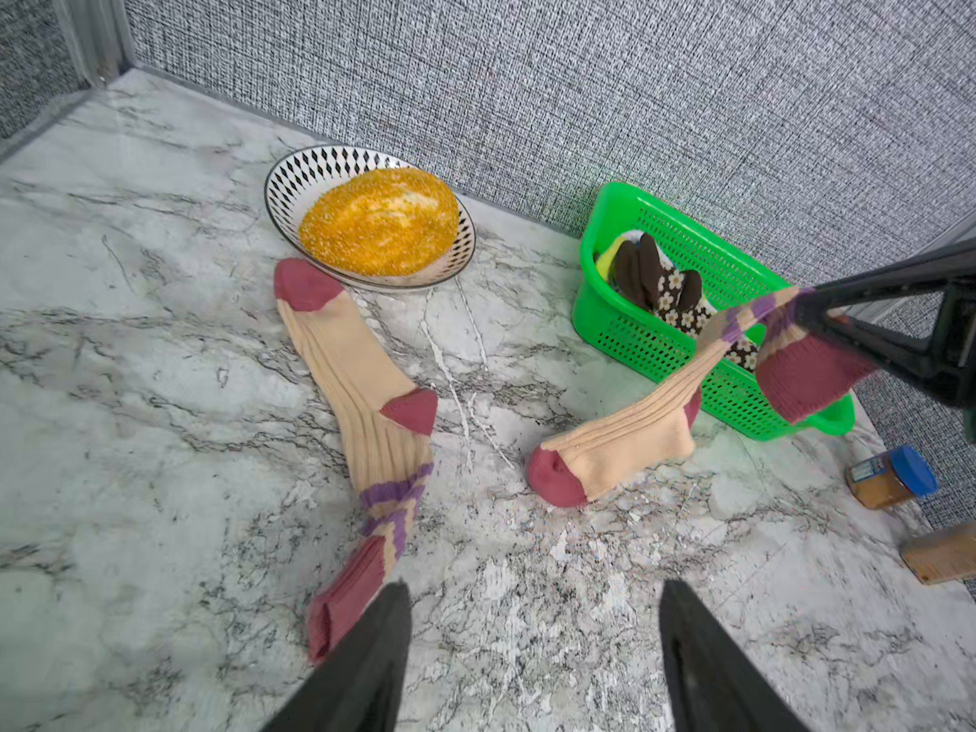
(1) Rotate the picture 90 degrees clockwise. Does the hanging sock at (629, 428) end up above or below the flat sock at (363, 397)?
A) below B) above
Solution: A
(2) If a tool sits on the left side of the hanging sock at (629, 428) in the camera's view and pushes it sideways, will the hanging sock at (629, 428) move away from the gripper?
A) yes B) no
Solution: A
